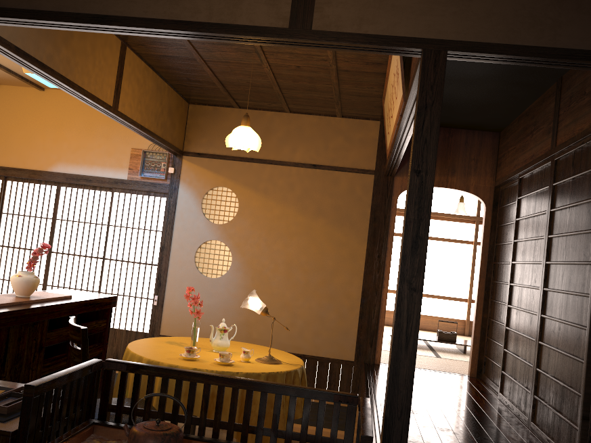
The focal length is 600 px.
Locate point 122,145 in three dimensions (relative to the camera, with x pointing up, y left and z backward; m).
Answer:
(0.86, 1.96, -6.80)

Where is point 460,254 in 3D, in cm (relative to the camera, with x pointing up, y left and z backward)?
(-81, -403, -1467)

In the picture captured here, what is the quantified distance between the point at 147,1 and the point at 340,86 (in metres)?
2.90

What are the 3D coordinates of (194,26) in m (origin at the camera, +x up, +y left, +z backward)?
(0.89, 0.46, -2.72)

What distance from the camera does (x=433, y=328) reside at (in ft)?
34.2

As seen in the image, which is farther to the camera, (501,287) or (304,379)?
(501,287)

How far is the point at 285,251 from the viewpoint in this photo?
653cm

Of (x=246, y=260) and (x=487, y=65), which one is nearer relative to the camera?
(x=487, y=65)

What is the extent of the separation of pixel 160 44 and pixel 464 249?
37.2 ft

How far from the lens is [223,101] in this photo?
21.2 ft

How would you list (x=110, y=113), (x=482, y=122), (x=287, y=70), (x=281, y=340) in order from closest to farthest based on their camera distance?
(x=110, y=113)
(x=287, y=70)
(x=482, y=122)
(x=281, y=340)

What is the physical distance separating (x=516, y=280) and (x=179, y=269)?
351 cm

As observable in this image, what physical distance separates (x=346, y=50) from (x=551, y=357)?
2.64 metres

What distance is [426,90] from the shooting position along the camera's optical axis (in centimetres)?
259

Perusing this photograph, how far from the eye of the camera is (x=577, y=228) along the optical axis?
385 cm

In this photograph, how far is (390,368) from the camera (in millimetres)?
2528

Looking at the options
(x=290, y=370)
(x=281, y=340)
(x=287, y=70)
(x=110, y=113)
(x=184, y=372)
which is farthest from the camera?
(x=281, y=340)

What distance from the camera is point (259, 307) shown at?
18.4 ft

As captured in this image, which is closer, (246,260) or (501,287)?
(501,287)

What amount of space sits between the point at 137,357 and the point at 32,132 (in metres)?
4.00

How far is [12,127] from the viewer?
22.8 ft

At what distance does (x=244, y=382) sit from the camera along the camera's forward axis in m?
2.54

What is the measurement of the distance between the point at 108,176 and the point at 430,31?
499 cm
